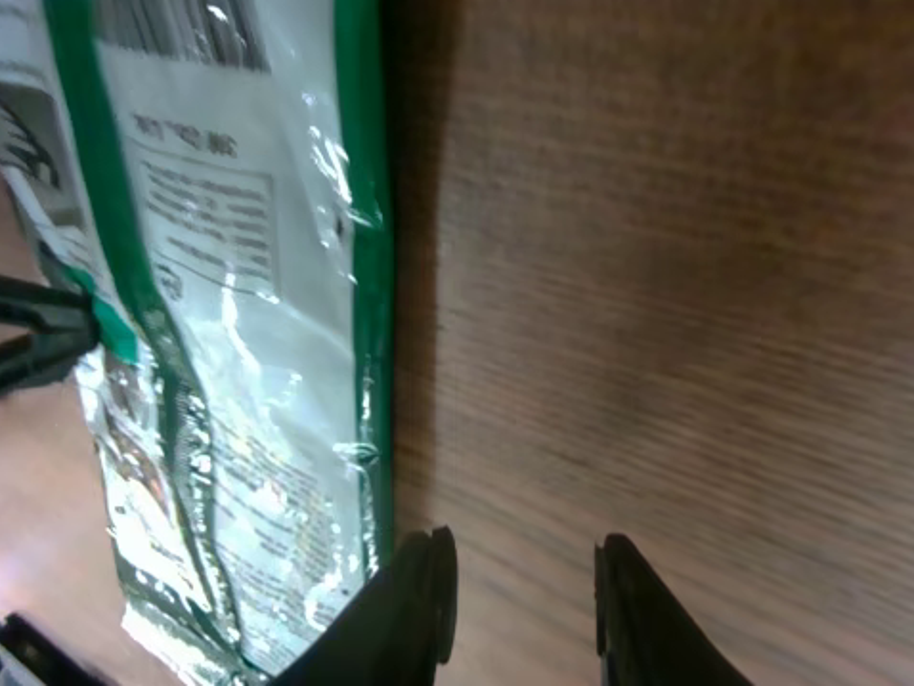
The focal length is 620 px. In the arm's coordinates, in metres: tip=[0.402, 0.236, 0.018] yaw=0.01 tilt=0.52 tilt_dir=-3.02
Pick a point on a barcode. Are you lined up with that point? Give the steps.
Barcode: at (199, 29)
Where the gripper would land: (576, 475)
Error right in the image ≈ -0.066 m
Error up in the image ≈ 0.073 m
Image right, in the arm's axes = (cos(yaw), sin(yaw)) = (cos(0.01), sin(0.01)) = (1.000, 0.010)
Image up, in the arm's axes = (-sin(yaw), cos(yaw)) = (-0.010, 1.000)
Move = error right × image right + error up × image up = -0.066 × (1.000, 0.010) + 0.073 × (-0.010, 1.000) = (-0.067, 0.072) m
Goal = tip + move = (0.402, 0.236) + (-0.067, 0.072) = (0.335, 0.308) m
Length of the move = √((-0.067)² + 0.072²) = 0.098 m
Lined up (within 0.02 m)? 0.098 ≥ 0.02, so no
